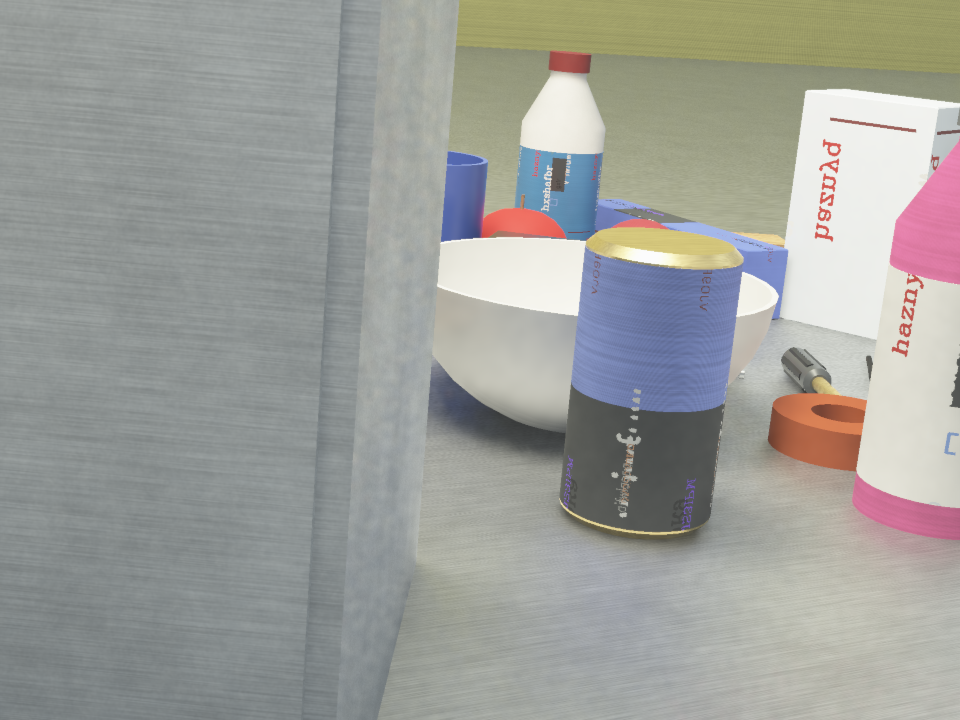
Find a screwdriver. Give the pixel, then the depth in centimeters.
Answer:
(807, 372), 85.7 centimeters

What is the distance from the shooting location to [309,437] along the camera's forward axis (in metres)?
0.318

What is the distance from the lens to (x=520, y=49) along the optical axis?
4108mm

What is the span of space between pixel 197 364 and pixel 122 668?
0.074 meters

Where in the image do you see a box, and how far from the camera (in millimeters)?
(855, 200), 1008 millimeters

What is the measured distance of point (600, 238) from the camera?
2.003ft

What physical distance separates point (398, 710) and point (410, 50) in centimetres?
21.1

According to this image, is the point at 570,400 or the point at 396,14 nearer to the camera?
the point at 396,14

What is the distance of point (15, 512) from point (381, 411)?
0.312ft

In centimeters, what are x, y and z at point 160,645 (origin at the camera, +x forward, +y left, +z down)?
(33.3, 7.2, 6.4)

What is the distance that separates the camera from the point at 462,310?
2.324 feet

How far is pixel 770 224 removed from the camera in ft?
4.820

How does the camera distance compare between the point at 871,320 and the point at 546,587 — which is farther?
the point at 871,320

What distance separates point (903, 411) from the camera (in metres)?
0.649

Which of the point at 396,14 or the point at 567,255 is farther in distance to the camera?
the point at 567,255

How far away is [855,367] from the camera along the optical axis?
0.937 m

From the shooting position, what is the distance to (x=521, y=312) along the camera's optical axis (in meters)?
0.690

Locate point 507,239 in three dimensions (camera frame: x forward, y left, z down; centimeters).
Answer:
(85.8, -1.6, -7.0)

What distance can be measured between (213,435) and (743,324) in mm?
438
